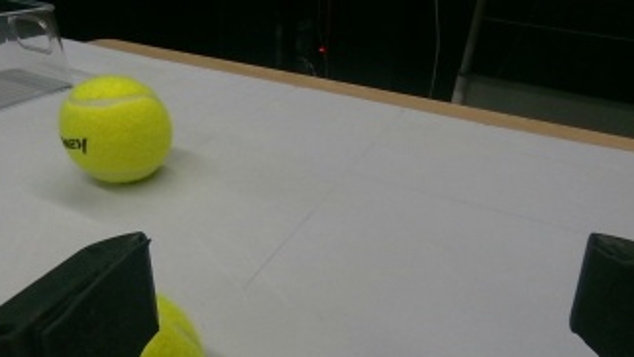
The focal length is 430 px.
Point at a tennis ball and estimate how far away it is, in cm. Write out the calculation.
Location: (114, 122)
Edge pixels: (115, 75), (115, 181)
Span in pixels = 181 - 75 = 106 px
Actual span ≈ 6.2 cm
Distance from the camera = focal length × actual span / span in pixels = 430 × 6.2 / 106 = 25.2 cm
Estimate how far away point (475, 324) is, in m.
0.198
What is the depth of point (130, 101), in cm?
24.7
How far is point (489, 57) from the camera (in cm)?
141.3
